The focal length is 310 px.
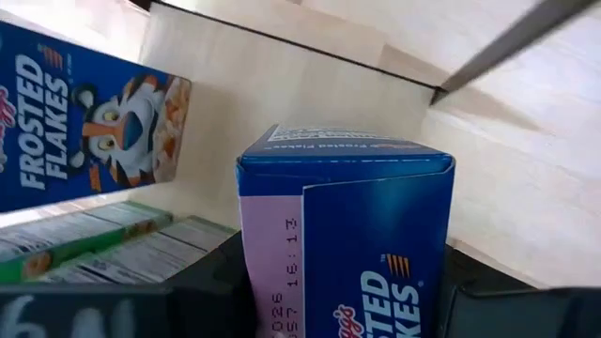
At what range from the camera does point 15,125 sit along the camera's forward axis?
113 millimetres

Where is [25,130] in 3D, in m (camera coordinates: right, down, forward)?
(-0.107, -0.016, 0.116)

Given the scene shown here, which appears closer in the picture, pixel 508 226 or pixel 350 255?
pixel 350 255

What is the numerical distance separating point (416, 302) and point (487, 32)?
0.672 ft

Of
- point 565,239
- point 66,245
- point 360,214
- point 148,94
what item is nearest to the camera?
point 360,214

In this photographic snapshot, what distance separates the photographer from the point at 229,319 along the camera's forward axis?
5.0cm

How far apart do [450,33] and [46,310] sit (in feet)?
0.786

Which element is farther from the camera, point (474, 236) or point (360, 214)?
point (474, 236)

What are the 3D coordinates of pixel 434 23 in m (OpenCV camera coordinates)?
(0.090, -0.102, 0.206)

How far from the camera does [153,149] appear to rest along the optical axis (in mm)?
186

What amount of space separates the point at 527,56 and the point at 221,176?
0.709 feet

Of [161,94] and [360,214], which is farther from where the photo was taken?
[161,94]

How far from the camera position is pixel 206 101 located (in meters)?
0.208

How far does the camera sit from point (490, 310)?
0.050m

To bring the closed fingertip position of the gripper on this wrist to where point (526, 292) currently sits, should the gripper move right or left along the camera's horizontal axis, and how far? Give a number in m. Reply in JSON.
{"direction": "right", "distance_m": 0.022}

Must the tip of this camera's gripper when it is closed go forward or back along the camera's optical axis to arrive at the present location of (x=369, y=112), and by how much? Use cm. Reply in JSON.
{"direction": "forward", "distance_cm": 7.2}

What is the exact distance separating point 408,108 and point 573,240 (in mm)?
144

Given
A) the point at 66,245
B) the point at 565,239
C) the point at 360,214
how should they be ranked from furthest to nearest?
the point at 565,239 → the point at 66,245 → the point at 360,214

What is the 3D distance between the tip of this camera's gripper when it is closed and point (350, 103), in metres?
0.097

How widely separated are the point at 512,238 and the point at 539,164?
53 millimetres

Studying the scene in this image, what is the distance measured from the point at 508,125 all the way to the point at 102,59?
238 mm

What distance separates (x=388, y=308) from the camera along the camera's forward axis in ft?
0.210

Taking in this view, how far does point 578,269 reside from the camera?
199 mm

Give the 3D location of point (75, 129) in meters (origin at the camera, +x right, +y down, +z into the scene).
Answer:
(-0.101, -0.019, 0.134)

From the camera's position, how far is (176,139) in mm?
207

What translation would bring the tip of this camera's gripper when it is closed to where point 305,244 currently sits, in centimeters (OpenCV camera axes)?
(-0.9, -0.5, -4.9)

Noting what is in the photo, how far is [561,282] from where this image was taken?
0.663 feet
